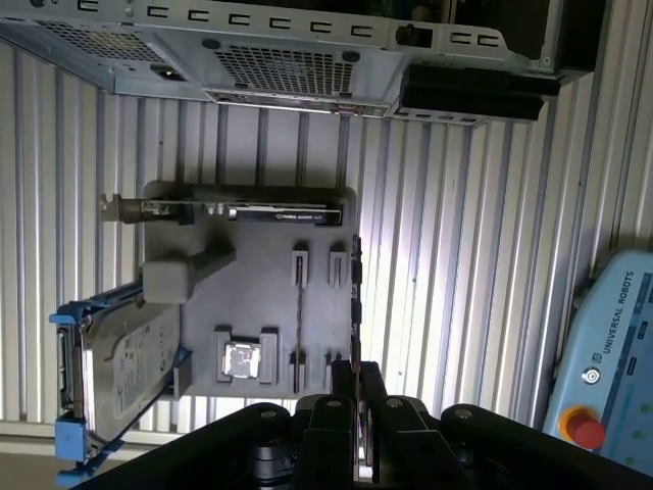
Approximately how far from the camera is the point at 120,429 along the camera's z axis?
298 millimetres

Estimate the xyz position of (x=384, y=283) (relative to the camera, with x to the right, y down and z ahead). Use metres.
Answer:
(0.057, 0.034, 0.405)

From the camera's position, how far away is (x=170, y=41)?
234 mm

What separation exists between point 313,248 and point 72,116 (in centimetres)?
26.3

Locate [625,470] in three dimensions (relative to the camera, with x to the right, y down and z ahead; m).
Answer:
(0.060, 0.045, 0.081)

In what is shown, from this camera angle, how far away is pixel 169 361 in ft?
1.233

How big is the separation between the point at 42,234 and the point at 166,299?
22.8cm

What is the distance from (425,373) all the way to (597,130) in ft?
0.965

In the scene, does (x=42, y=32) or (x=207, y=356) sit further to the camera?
(x=207, y=356)

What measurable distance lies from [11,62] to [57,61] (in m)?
0.131

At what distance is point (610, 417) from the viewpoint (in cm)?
38.8

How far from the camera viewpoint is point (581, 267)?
405mm

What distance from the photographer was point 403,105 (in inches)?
10.04

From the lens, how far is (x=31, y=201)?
392 mm

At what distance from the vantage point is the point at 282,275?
15.58 inches

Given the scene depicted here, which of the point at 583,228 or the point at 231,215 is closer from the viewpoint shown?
the point at 231,215

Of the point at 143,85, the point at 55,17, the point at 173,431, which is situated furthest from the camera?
the point at 173,431

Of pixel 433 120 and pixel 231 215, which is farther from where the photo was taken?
pixel 433 120

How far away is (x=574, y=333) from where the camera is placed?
38.2 centimetres

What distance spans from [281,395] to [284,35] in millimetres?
330

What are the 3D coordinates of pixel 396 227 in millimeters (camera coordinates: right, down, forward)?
(68, -22, 398)

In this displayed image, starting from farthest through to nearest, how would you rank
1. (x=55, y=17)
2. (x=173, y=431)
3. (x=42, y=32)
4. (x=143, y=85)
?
(x=173, y=431) → (x=143, y=85) → (x=42, y=32) → (x=55, y=17)

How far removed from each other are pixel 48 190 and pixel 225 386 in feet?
0.857
